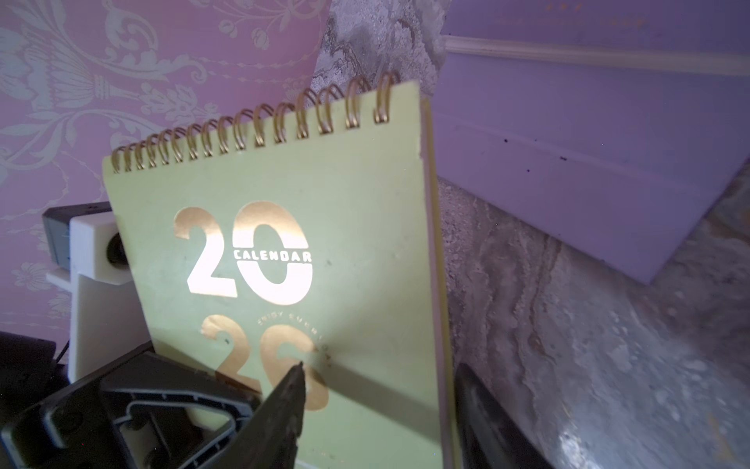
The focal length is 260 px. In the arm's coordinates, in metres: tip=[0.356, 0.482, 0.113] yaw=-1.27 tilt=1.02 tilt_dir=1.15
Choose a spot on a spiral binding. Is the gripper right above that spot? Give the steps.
Spiral binding: at (165, 139)
Going straight down, the gripper lands at: (376, 380)
Error right in the image ≈ -0.050 m
Error up in the image ≈ 0.083 m
Image right, in the arm's axes = (cos(yaw), sin(yaw)) = (cos(-1.27), sin(-1.27)) = (0.296, -0.955)
Image up, in the arm's axes = (-sin(yaw), cos(yaw)) = (0.955, 0.296)
Move = error right * image right + error up * image up = -0.050 * (0.296, -0.955) + 0.083 * (0.955, 0.296) = (0.064, 0.072) m
Target = tip + move = (0.356, 0.482) + (0.064, 0.072) = (0.420, 0.554) m
Distance to move = sqrt(0.064^2 + 0.072^2) = 0.096 m
Lined up (within 0.02 m)? 0.096 >= 0.02, so no
